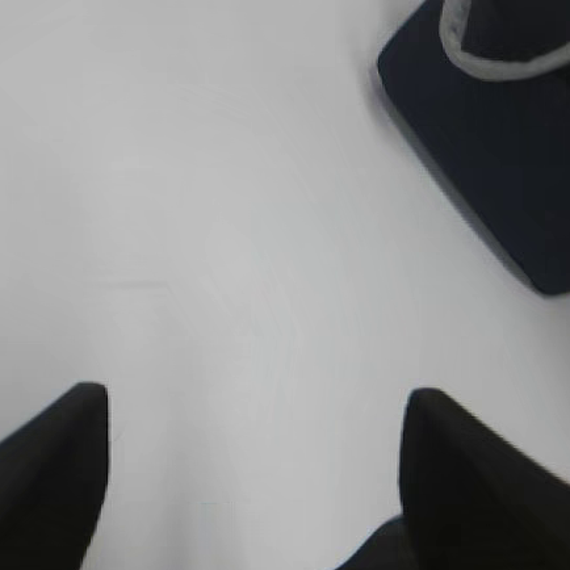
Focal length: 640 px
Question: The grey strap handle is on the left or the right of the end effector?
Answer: It's right for the grey strap handle.

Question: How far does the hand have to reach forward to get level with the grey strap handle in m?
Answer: About 0.338 m.

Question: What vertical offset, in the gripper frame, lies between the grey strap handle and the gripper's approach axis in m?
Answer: Around 0.059 m up, I think.

